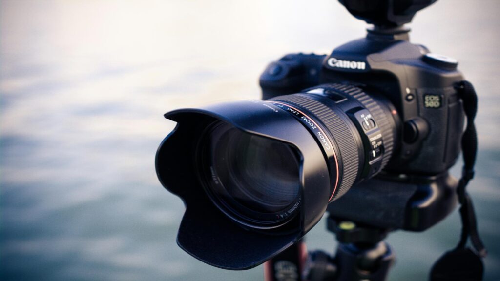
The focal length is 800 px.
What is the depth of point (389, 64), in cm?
58.2
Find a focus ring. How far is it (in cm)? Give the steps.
Pixel: (338, 136)
Edge pixels: (305, 94), (356, 176)
Apparent size = √((356 − 305)² + (176 − 94)²) = 97 px
True size ≈ 6.2 cm
Depth = focal length × true size / apparent size = 800 × 6.2 / 97 = 51.1 cm
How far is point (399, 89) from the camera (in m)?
0.586
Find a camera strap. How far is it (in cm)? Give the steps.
Pixel: (462, 253)
Edge pixels: (460, 278), (471, 83)
Apparent size = √((471 − 460)² + (278 − 83)²) = 195 px
True size ≈ 15.6 cm
Depth = focal length × true size / apparent size = 800 × 15.6 / 195 = 64.0 cm
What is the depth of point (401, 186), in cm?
62.1
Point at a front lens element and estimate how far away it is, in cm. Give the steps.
Pixel: (252, 174)
Edge pixels: (208, 133), (288, 209)
Apparent size = √((288 − 208)² + (209 − 133)²) = 110 px
True size ≈ 7.2 cm
Depth = focal length × true size / apparent size = 800 × 7.2 / 110 = 52.4 cm
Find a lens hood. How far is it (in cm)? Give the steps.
Pixel: (206, 215)
Edge pixels: (208, 107), (269, 257)
Apparent size = √((269 − 208)² + (257 − 107)²) = 162 px
True size ≈ 9.9 cm
Depth = focal length × true size / apparent size = 800 × 9.9 / 162 = 48.9 cm
